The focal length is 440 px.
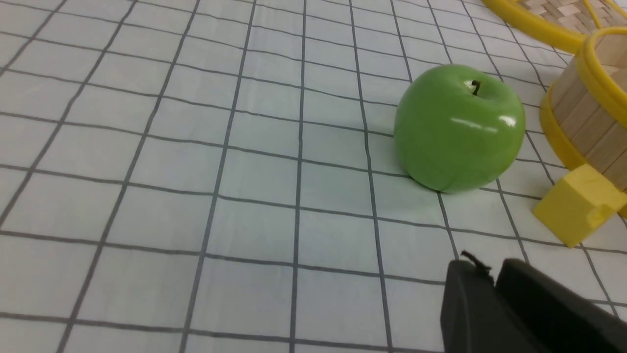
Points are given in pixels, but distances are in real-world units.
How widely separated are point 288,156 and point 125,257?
0.116 metres

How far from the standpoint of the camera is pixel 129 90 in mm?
296

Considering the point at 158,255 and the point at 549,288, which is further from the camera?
the point at 158,255

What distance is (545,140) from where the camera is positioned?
370mm

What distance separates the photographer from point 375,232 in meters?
0.262

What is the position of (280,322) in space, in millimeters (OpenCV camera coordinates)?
(-17, 67, 210)

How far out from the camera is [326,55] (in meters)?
0.382

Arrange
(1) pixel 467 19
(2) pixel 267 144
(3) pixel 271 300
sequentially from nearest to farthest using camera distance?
(3) pixel 271 300 < (2) pixel 267 144 < (1) pixel 467 19

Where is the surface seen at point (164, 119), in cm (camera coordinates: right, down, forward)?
(-9.7, -4.0, 28.5)

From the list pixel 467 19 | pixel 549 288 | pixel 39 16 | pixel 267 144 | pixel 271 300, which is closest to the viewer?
pixel 549 288

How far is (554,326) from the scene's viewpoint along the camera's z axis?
3.42 inches

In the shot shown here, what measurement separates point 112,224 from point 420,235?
0.172 m

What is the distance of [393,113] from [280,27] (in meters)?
0.135

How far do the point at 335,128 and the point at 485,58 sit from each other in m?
0.220

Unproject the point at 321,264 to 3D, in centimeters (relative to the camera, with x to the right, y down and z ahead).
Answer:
(0.3, 4.5, 23.8)

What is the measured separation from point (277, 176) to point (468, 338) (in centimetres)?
19.9

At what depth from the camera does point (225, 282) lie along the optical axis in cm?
21.8

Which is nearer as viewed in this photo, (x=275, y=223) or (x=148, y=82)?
(x=275, y=223)

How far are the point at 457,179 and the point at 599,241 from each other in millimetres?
115

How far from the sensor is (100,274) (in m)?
0.207

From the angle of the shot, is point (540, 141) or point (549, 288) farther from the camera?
point (540, 141)

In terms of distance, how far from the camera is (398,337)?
0.219 meters

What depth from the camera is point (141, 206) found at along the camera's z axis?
0.237 meters
